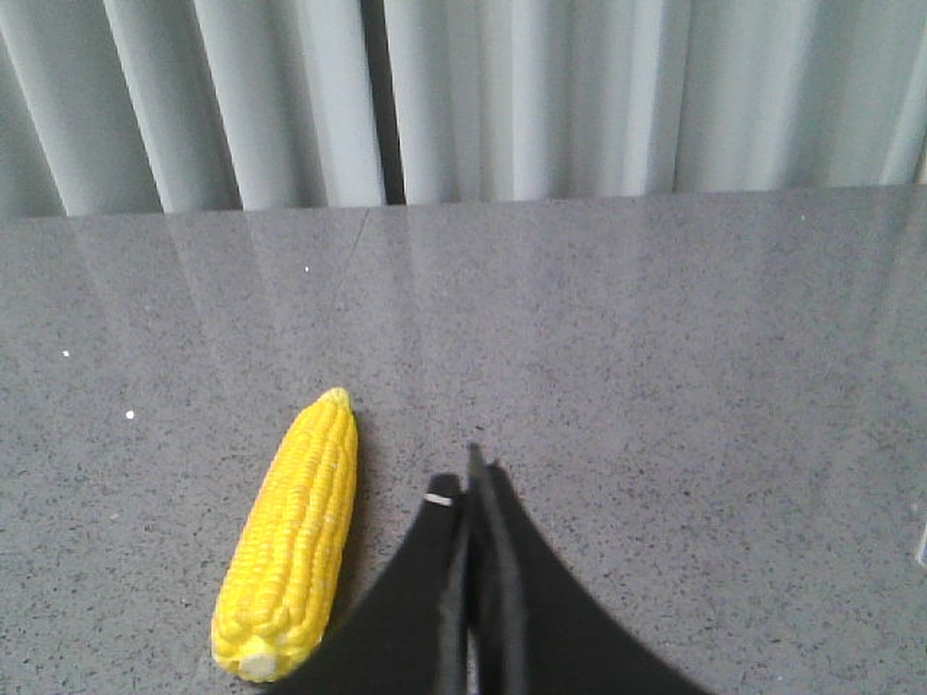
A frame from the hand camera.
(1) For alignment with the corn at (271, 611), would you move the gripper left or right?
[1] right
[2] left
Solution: 2
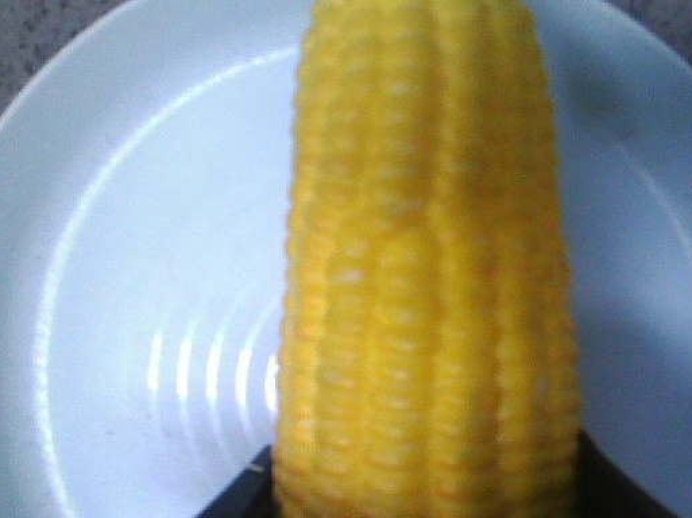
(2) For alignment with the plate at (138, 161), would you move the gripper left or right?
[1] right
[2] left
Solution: 2
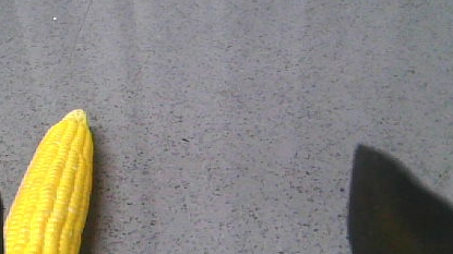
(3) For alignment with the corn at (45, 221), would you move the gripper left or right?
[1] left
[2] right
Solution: 1
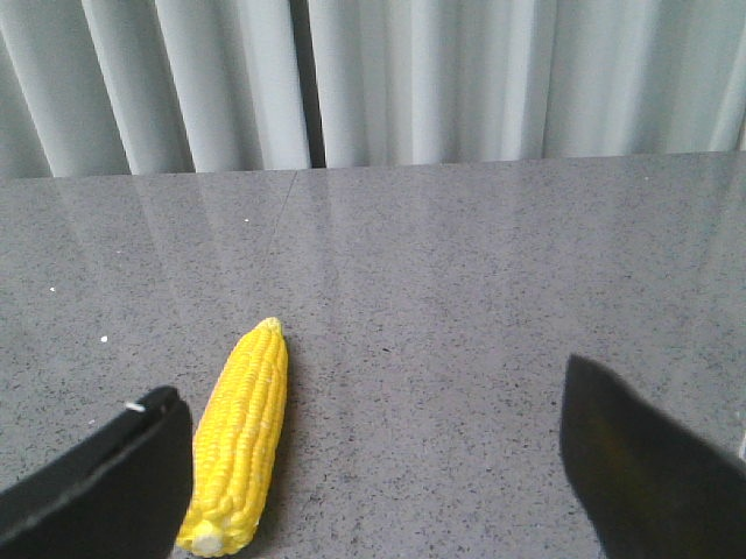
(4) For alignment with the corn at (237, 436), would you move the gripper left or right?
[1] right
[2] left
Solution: 2
